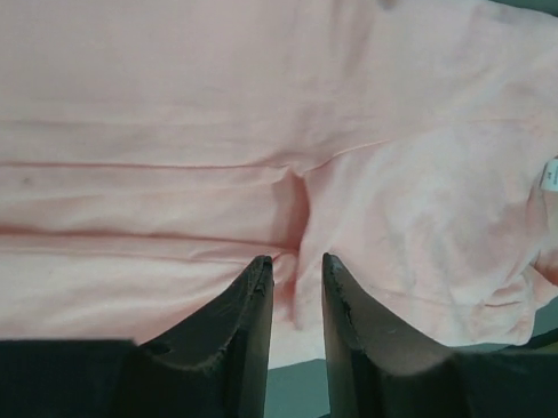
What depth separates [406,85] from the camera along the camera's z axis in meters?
0.250

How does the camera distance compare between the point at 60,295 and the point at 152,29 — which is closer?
the point at 152,29

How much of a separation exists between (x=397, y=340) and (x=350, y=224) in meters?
0.187

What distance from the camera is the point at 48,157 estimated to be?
0.659 feet

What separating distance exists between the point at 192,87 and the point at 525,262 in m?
0.272

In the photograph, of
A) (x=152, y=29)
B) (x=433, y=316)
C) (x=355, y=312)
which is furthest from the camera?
(x=433, y=316)

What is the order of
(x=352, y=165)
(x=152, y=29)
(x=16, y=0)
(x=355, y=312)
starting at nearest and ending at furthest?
1. (x=355, y=312)
2. (x=16, y=0)
3. (x=152, y=29)
4. (x=352, y=165)

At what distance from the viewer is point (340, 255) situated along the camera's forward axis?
272mm

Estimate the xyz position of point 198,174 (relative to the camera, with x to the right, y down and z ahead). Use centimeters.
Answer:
(-4.2, -1.8, 23.5)

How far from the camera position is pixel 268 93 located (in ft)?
0.751

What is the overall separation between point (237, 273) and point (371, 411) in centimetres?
20.1

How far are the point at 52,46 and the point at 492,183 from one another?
0.918 feet

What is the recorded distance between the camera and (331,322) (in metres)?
0.098

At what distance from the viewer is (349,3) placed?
228mm

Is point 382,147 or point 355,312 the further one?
point 382,147

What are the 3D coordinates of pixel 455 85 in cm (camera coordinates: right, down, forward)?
(10.6, -7.4, 26.2)

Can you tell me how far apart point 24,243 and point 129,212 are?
0.159 feet

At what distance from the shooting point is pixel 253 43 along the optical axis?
0.218 m

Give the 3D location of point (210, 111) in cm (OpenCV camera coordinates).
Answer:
(-3.4, -4.9, 22.6)

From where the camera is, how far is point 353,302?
102 mm

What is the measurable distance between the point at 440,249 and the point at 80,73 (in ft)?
0.804

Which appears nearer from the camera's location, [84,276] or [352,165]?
[84,276]

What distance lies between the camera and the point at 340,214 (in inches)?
10.06
